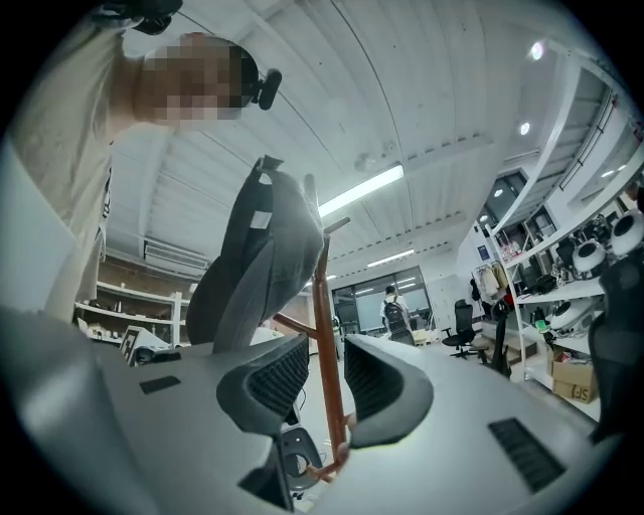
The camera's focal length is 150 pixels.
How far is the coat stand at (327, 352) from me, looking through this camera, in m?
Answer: 0.242 m
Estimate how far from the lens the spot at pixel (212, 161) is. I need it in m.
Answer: 1.208 m
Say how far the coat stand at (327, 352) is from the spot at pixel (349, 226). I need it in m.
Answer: 2.623 m
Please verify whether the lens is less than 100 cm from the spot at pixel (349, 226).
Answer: No
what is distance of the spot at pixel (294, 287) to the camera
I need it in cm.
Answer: 14.8 cm
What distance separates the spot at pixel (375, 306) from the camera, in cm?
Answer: 512.8 cm
